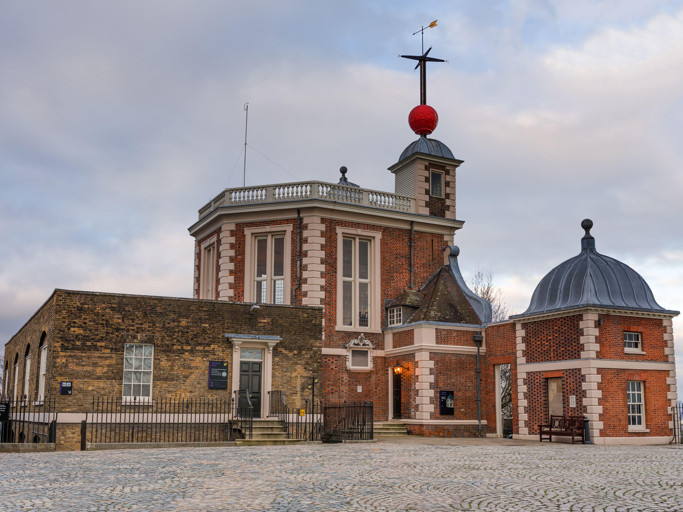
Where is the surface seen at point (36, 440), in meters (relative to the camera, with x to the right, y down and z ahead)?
(-8.76, 5.31, 21.04)

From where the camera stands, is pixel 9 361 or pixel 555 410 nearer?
pixel 555 410

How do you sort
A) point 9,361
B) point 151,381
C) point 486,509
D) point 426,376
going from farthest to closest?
point 9,361
point 426,376
point 151,381
point 486,509

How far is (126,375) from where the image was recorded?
69.0ft

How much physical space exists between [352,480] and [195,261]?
2196 cm

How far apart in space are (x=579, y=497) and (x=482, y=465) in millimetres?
4317

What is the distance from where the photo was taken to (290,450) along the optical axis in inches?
674

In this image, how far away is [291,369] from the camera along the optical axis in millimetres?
23414

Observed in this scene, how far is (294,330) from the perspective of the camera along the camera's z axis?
23695 mm

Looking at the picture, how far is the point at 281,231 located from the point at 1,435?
1253cm

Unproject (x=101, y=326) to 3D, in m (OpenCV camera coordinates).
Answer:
(-6.86, 2.00, 20.94)

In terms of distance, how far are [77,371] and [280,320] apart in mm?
6319

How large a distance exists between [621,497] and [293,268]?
755 inches

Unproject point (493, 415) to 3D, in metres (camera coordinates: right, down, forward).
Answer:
(5.43, 5.69, 26.07)

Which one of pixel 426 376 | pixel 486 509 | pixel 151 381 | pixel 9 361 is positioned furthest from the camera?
pixel 9 361

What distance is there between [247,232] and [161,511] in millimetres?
20296

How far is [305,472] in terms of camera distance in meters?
12.3

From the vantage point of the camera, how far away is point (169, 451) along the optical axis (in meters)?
16.8

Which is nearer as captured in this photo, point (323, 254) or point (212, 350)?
point (212, 350)

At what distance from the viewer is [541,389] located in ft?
77.2

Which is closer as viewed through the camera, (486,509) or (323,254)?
(486,509)

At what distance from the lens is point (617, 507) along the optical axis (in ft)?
28.7

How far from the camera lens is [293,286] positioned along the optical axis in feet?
90.6
